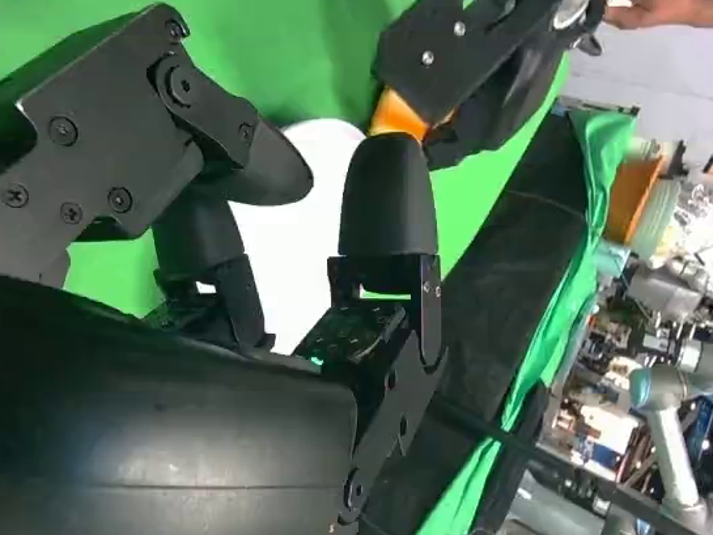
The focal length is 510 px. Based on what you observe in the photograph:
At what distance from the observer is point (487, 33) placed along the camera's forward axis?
8.71 inches

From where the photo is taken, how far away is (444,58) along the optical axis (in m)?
0.21

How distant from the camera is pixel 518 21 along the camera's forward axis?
224 millimetres

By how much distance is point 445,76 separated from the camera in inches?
8.52

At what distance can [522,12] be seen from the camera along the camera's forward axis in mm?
224

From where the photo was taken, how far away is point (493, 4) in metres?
0.22

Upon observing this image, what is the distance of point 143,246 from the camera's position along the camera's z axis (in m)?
0.25
